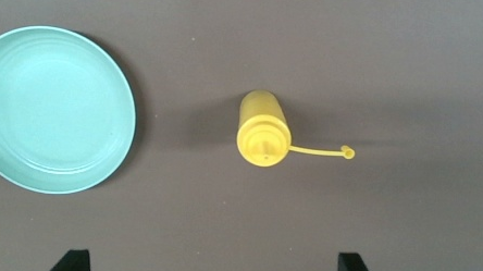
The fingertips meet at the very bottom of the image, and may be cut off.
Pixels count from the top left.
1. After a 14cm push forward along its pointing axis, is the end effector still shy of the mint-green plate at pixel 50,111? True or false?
True.
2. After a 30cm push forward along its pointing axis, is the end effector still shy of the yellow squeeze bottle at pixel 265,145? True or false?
False.
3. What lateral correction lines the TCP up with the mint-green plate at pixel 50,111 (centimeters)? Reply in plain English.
Best guess: 21.8cm left.
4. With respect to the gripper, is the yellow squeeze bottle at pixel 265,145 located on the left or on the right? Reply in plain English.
Right, that's it.
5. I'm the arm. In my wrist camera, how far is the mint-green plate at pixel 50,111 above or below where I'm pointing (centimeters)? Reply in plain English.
I'd say 1.7cm up.
